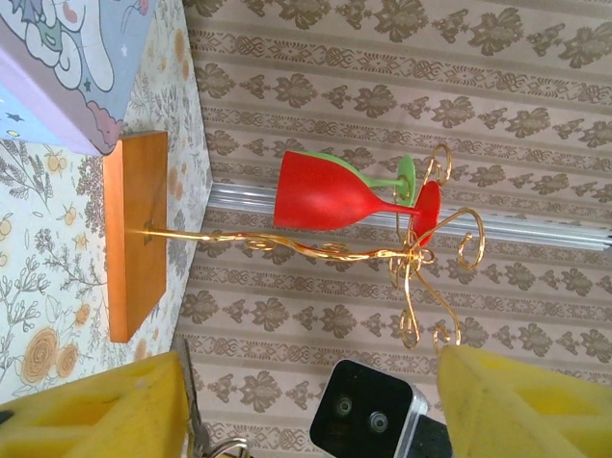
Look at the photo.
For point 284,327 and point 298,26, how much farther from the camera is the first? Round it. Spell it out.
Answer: eight inches
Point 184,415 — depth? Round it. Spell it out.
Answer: four inches
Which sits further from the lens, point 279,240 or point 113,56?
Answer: point 279,240
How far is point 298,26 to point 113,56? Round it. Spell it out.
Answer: sixteen inches
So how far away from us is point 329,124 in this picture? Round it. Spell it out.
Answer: twenty-seven inches
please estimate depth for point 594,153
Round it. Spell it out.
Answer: twenty-seven inches
